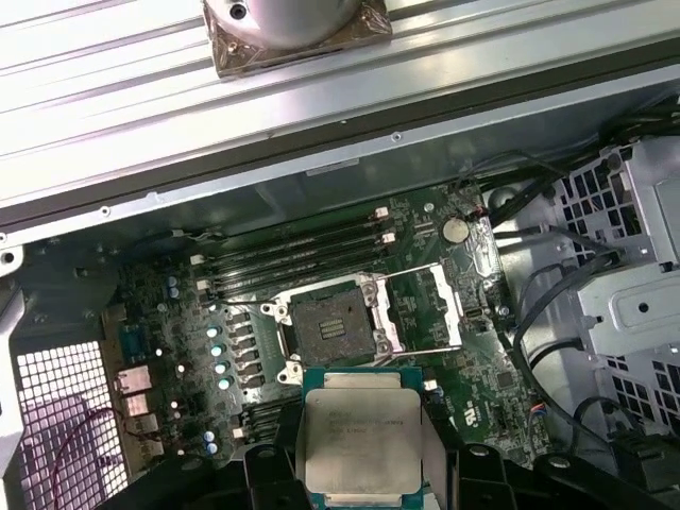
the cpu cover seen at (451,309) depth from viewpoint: 28.9 cm.
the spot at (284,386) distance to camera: 33.1 cm.
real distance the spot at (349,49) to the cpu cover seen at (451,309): 24.8 cm.
